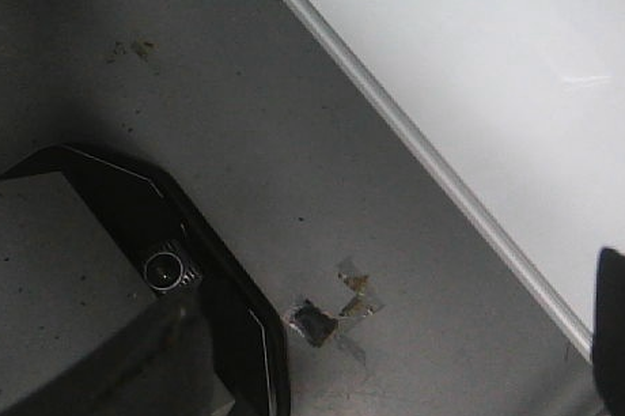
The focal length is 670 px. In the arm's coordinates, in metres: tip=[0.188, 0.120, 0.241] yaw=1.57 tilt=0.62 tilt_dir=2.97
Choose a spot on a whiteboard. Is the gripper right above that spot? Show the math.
Whiteboard: pixel (575, 0)
Where the gripper would land: (335, 325)
Gap right in the image ≈ 0.104 m
Gap up in the image ≈ 0.150 m
Image right, in the arm's axes = (cos(yaw), sin(yaw)) = (cos(1.57), sin(1.57)) = (0.001, 1.000)
Image up, in the arm's axes = (-sin(yaw), cos(yaw)) = (-1.000, 0.001)
Move = gap right × image right + gap up × image up = 0.104 × (0.001, 1.000) + 0.150 × (-1.000, 0.001) = (-0.150, 0.104) m
New position = tip + move = (0.188, 0.120) + (-0.150, 0.104) = (0.038, 0.224) m
Length of the move = √((-0.150)² + 0.104²) = 0.183 m
Lined up (within 0.02 m)? 0.183 ≥ 0.02, so no
